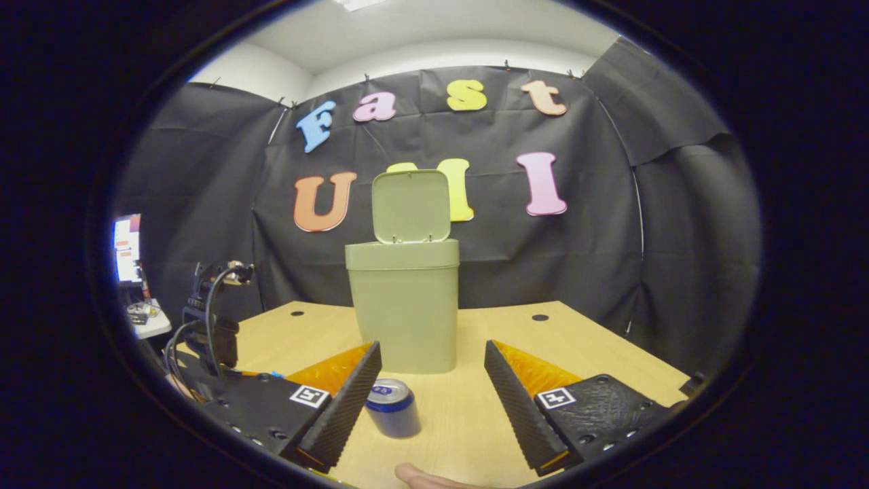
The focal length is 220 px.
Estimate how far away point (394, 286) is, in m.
0.342
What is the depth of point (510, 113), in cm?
76.1
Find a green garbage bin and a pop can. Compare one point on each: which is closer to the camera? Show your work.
Green garbage bin: at (404, 312), depth: about 34.9 cm
Pop can: at (392, 406), depth: about 17.2 cm
Depths: 17.2 < 34.9
Answer: pop can
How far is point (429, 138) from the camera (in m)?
0.849
